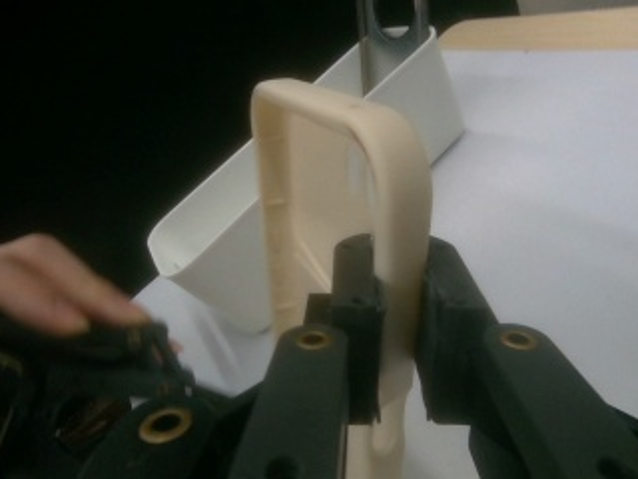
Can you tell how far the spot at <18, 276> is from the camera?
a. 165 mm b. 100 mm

a

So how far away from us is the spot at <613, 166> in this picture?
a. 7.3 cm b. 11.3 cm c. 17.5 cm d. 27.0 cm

d

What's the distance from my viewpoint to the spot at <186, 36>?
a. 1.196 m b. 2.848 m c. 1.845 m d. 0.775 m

d

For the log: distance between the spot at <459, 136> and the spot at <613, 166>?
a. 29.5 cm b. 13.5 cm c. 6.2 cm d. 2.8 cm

b

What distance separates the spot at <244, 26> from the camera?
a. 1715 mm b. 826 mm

b

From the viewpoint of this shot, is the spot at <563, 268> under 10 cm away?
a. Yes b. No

b

